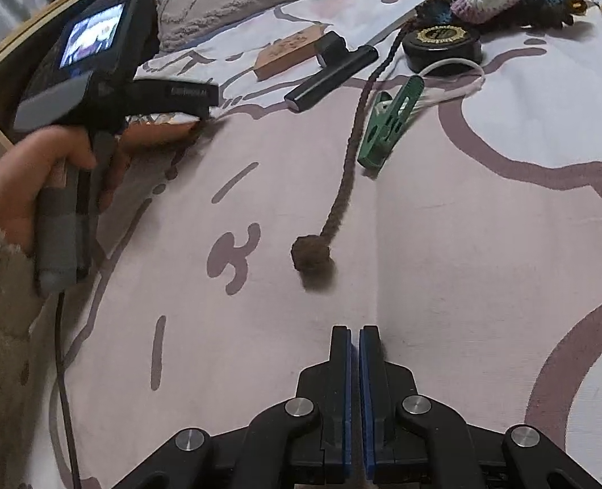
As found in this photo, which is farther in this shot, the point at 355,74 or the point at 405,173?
the point at 355,74

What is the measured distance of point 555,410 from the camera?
0.063 meters

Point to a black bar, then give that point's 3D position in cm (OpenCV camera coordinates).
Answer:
[334,76], at (2.1, -12.0, 23.0)

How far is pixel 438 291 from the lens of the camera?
0.333ft

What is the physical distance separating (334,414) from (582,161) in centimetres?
12.4

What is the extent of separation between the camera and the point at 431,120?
0.153 meters

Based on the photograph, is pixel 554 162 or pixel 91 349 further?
pixel 91 349

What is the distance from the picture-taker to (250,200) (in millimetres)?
184

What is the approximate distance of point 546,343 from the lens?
7.5 cm

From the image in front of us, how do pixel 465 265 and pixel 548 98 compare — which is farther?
pixel 548 98

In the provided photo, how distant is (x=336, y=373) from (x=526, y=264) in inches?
2.59

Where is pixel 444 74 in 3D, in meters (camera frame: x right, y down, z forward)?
(0.079, -0.099, 0.173)

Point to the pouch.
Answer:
(163,118)

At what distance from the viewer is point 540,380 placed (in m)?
0.070

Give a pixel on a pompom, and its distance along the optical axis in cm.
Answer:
(314, 261), 13.1 cm

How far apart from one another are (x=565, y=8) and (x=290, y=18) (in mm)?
344

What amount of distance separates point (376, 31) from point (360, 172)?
0.563ft

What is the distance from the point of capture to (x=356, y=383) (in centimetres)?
9.8

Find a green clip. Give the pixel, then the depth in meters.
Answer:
[391,125], 0.157 meters

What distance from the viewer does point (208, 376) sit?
0.125 meters

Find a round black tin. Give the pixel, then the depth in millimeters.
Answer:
[442, 42], 165 millimeters

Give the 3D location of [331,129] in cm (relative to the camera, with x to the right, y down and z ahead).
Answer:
(1.6, -6.5, 19.3)
